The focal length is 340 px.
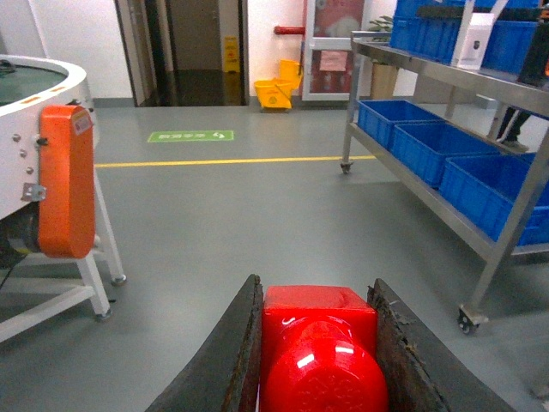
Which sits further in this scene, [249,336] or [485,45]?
[485,45]

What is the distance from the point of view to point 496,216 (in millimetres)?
1220

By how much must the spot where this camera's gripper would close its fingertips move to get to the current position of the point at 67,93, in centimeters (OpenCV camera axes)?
(-69.3, -41.8, 101.2)

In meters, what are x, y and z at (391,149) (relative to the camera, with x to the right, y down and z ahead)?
(0.635, -0.364, 1.927)

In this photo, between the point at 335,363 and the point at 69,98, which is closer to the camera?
the point at 335,363

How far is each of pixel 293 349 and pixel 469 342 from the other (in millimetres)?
1538

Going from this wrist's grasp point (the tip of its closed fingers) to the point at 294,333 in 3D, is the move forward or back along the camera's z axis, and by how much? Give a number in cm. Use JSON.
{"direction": "back", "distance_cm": 1.9}

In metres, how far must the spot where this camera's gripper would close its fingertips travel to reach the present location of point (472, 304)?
1.446

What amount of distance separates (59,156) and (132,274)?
79.8 centimetres

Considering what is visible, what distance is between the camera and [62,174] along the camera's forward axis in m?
0.969

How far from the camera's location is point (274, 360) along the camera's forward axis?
0.262 feet

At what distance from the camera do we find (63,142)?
963mm

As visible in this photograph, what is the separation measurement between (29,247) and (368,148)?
1.781 m

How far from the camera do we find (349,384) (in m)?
0.070

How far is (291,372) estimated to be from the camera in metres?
0.072

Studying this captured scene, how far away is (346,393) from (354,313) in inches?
0.86

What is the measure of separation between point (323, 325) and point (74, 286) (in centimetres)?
147.0

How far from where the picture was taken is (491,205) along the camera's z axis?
1234mm

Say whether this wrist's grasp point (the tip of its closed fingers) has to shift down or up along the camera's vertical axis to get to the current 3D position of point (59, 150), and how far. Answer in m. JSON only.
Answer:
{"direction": "up", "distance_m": 0.203}

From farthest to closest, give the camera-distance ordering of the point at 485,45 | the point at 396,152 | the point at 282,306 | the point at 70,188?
the point at 396,152
the point at 485,45
the point at 70,188
the point at 282,306

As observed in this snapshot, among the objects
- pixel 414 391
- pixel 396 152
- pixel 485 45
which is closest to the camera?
pixel 414 391

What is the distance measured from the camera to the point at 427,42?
5.580ft

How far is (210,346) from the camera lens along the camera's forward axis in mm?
69

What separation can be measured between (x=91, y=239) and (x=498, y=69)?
5.366 feet

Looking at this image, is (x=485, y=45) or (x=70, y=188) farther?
(x=485, y=45)

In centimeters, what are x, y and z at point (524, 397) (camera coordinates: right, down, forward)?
(82.9, 61.7, 115.6)

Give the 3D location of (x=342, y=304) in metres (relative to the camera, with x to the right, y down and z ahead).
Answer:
(0.017, 0.024, 0.092)
